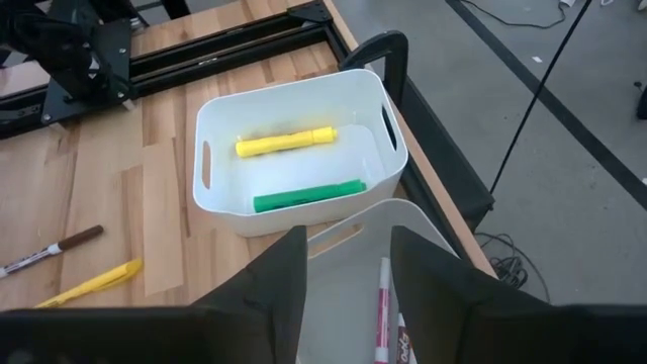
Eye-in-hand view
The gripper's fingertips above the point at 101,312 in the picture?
Yes.
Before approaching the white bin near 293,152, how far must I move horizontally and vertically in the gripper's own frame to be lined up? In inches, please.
You'd move 1.7 in left and 1.9 in down.
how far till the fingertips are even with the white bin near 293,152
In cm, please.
That'd be 28.9 cm.
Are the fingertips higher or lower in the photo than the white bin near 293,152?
In the photo, the fingertips appear lower than the white bin near 293,152.
